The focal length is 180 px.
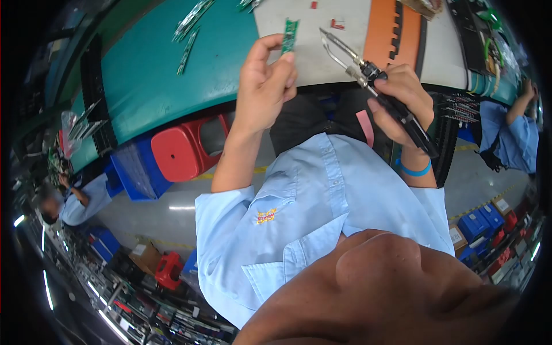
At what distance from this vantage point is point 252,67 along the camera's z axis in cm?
18.4

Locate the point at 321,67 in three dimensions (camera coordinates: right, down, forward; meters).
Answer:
(0.066, -0.168, 0.249)

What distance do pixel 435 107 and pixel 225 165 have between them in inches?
29.59

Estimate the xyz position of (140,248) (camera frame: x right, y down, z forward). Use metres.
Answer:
(-1.960, 1.101, 1.709)

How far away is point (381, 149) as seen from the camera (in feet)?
1.68

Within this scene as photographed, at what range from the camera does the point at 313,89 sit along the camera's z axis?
1.788 feet

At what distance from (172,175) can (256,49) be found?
31.63 inches

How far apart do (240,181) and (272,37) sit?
26.0 cm

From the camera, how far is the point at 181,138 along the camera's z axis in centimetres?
66.5

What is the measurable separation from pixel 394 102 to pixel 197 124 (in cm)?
79.6

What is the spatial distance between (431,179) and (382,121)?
25.2cm

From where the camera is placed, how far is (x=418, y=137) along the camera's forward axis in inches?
6.64

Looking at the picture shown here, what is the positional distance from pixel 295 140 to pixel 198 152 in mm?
459

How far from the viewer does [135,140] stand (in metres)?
0.78

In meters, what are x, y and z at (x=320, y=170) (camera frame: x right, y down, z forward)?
(0.082, 0.001, 0.363)

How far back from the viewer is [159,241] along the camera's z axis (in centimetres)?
178.7

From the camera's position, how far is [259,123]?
0.21 m

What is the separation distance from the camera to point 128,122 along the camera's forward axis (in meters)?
0.33
